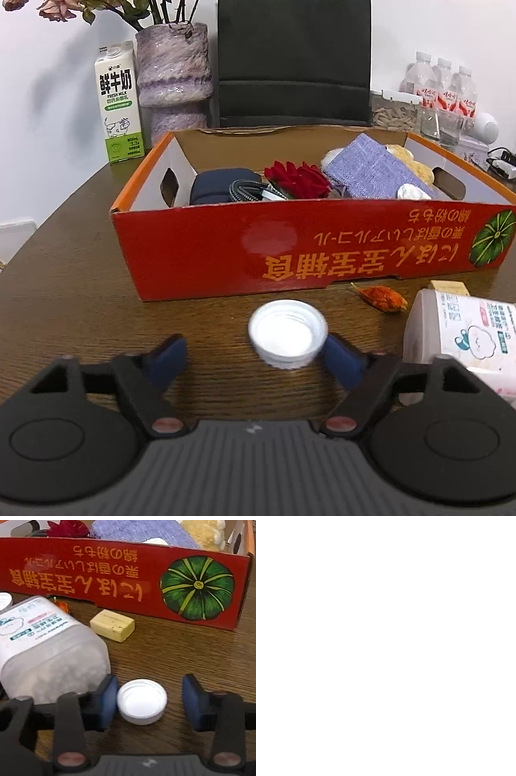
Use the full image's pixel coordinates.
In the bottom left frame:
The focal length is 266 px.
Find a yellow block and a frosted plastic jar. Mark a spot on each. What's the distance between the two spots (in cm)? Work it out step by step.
Yellow block: at (112, 625), depth: about 21.2 cm
Frosted plastic jar: at (42, 646), depth: about 13.9 cm
Difference across the image: about 3.1 cm
Depth difference = 21.2 - 13.9 = 7.3 cm
Straight-line distance = sqrt(difference across the image^2 + depth difference^2) = sqrt(3.1^2 + 7.3^2) = 7.9 cm
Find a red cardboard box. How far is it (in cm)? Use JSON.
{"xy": [78, 583], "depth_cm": 24.0}
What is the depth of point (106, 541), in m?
0.205
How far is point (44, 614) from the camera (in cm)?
16.7
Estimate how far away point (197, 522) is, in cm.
31.5
